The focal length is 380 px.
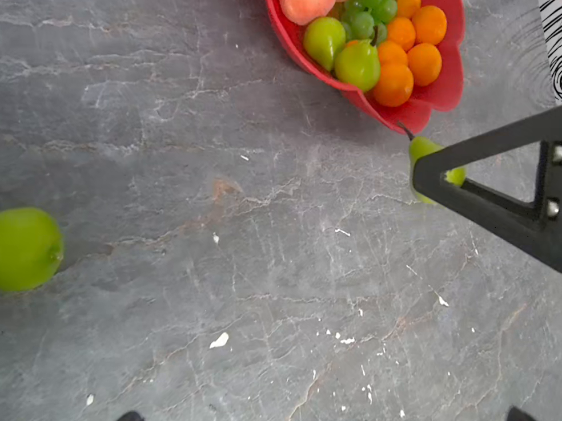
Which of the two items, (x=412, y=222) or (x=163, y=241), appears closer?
(x=163, y=241)

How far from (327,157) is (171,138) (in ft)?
0.383

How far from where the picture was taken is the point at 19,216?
6.33 inches

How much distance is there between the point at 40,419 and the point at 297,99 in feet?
0.730

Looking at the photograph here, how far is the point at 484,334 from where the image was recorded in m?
0.373

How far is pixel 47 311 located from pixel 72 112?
8.8 centimetres

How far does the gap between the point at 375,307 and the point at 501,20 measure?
48.1cm

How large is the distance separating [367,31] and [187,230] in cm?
20.2

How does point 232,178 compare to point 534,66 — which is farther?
point 534,66

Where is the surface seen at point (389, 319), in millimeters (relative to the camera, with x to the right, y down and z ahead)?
(89, 82, 300)

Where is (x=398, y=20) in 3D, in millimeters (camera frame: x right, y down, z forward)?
(103, -155, 321)

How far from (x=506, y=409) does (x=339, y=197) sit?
0.952 feet

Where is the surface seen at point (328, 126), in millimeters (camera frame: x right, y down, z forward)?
(39, -61, 296)

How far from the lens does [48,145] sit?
19.3 cm

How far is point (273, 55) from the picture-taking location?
0.277 m

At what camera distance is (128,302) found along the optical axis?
7.87 inches

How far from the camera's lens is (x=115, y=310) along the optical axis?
0.196m

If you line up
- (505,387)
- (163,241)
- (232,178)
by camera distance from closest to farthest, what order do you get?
(163,241) < (232,178) < (505,387)

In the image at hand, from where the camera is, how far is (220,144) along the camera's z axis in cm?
24.2

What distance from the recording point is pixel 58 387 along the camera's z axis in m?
0.180

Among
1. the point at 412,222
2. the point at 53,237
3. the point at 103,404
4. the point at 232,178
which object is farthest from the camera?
the point at 412,222

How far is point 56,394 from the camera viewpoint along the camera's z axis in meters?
0.179

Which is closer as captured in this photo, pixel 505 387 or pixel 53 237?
pixel 53 237
